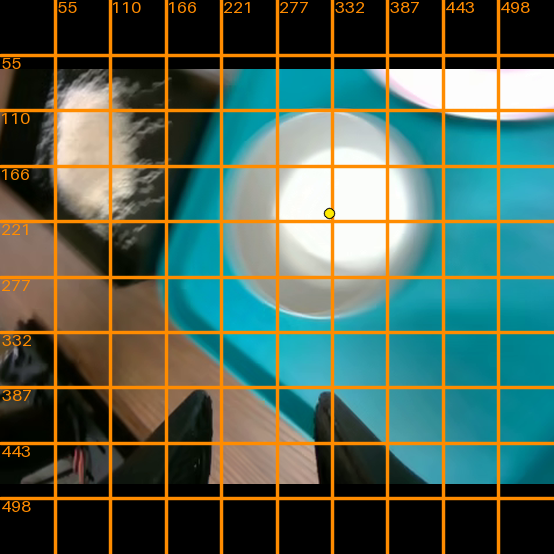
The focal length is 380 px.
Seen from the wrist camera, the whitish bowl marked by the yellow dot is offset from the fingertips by 4.5 cm right.
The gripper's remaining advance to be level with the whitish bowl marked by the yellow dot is 18.0 cm.
